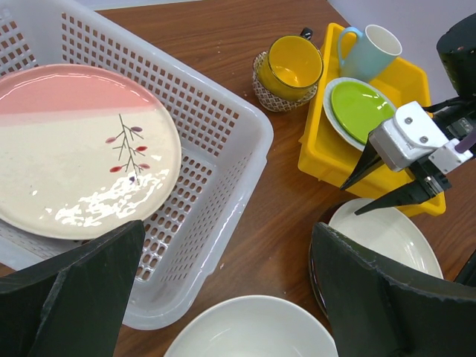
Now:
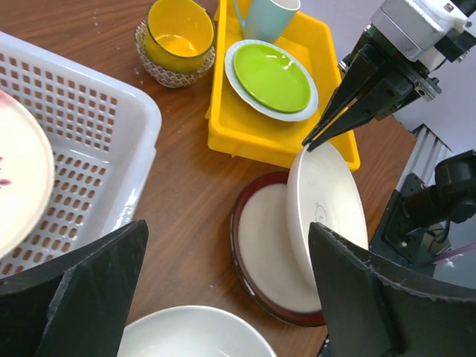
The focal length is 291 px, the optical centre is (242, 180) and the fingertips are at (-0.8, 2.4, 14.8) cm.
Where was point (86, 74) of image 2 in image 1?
[220, 91]
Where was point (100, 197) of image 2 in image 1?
[206, 193]
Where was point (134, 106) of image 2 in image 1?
[252, 122]
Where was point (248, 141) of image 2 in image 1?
[337, 167]
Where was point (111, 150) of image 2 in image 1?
[220, 156]
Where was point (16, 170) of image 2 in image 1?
[154, 159]
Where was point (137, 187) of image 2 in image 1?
[249, 188]
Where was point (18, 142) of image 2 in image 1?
[158, 137]
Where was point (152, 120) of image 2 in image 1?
[266, 135]
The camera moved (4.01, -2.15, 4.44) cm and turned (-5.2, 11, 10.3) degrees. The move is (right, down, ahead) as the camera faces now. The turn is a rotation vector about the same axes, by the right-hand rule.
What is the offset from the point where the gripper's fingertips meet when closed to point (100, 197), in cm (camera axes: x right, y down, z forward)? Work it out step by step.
Same point in image 1: (206, 193)
Lens distortion: small
With the camera's turn undone = (206, 193) rotated by (5.2, -11, -10.3) degrees = (148, 178)
Disparity in x = 148 - 100 = 48 px
Pixels from centre = 148 - 242 = -94 px
Depth = (focal length · move right - pixels from centre · move ahead) / disparity = (291 · 4.01 - (-94) · 4.44) / 48 = (1166.91 - (-417.36)) / 48 = 1584.27 / 48 = 33.0 cm
Right of the camera ≈ -16.3 cm
Down from the camera ≈ 1.9 cm
From the fingertips = (right, down, depth) - fingertips = (-16.3, 1.9, 33.0) - (-0.8, 2.4, 14.8) = (-15.5, -0.5, 18.2) cm
Between the fingers? no
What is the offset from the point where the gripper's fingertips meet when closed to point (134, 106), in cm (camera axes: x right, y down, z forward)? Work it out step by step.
Same point in image 1: (252, 122)
Lens distortion: small
With the camera's turn undone = (252, 122) rotated by (5.2, -11, -10.3) degrees = (182, 97)
Disparity in x = 182 - 134 = 48 px
Pixels from centre = 182 - 242 = -60 px
Depth = (focal length · move right - pixels from centre · move ahead) / disparity = (291 · 4.01 - (-60) · 4.44) / 48 = (1166.91 - (-266.4)) / 48 = 1433.31 / 48 = 29.9 cm
Right of the camera ≈ -11.3 cm
Down from the camera ≈ -7.7 cm
From the fingertips = (right, down, depth) - fingertips = (-11.3, -7.7, 29.9) - (-0.8, 2.4, 14.8) = (-10.5, -10.1, 15.1) cm
Between the fingers? no
